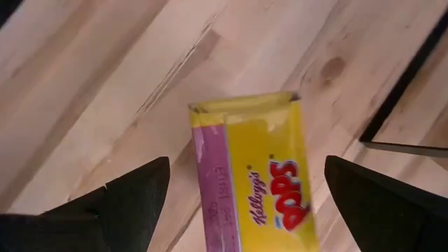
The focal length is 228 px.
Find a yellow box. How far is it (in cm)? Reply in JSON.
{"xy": [262, 174], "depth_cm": 7.7}
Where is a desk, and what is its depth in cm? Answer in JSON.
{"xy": [92, 77], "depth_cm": 19.5}
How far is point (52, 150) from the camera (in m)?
0.192
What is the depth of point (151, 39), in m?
0.199
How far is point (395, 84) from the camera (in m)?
0.215
